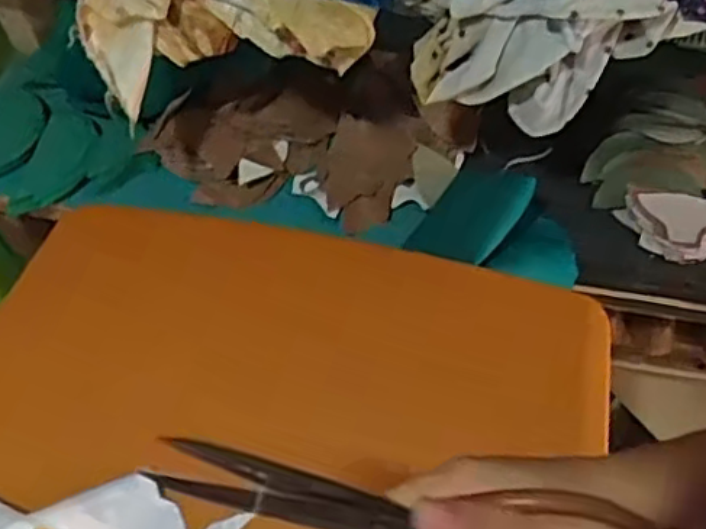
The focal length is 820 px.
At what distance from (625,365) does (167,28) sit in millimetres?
843

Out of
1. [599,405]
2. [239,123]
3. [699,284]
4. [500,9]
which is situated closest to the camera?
[500,9]

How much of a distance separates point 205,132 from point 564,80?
388 millimetres

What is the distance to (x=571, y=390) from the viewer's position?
2.086ft

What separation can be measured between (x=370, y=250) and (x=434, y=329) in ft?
0.27

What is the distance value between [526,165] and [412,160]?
0.420ft

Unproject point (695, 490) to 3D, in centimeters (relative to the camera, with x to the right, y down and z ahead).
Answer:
(14.0, 9.2, 33.1)

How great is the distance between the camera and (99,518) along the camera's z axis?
0.55m

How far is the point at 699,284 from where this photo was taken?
2.399 feet

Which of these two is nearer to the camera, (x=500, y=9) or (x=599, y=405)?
(x=500, y=9)

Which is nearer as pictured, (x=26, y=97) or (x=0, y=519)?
(x=0, y=519)

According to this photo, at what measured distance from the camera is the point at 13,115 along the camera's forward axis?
904mm

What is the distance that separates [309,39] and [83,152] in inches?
14.22

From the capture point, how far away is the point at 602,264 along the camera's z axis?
746 mm

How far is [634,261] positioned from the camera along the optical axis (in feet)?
2.44

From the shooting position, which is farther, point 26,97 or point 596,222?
point 26,97

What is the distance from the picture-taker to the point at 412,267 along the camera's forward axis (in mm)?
652

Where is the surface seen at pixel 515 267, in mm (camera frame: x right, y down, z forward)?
(152, 2, 750)

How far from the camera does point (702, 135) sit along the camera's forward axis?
0.77 metres

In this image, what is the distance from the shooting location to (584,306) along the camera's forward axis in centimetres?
62.5

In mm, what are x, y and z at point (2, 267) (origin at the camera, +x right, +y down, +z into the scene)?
(-399, 0, 981)

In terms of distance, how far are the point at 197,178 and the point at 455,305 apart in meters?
0.33

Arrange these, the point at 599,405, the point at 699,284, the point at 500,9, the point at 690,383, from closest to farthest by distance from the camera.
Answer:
the point at 500,9, the point at 599,405, the point at 699,284, the point at 690,383
